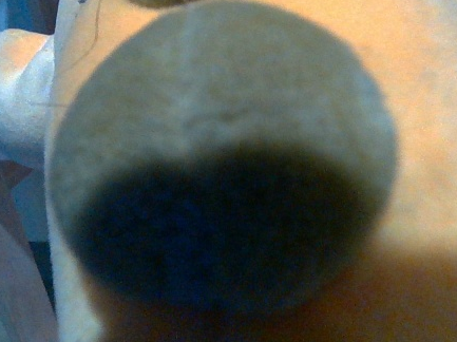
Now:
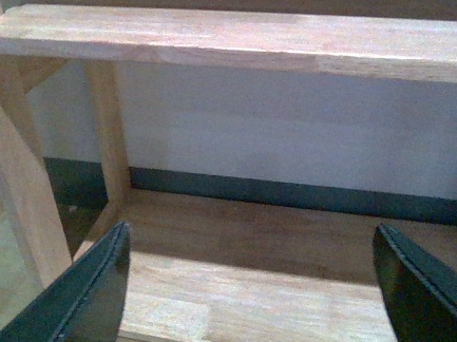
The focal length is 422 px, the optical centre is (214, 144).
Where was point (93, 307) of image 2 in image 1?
on the gripper
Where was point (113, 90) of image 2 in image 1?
hidden
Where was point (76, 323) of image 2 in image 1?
on the gripper
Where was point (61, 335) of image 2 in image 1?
on the gripper
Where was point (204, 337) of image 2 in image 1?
out of view
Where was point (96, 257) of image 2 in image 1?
on the gripper
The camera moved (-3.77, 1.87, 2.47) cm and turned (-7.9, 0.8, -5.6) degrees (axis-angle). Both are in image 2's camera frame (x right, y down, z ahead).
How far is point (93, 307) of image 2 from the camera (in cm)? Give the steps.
In image 1: it moves with the camera, so can't triangulate
Depth by eye ≈ 7.7 cm
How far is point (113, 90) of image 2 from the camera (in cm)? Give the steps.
In image 1: hidden, so can't triangulate
Depth by eye ≈ 69.2 cm
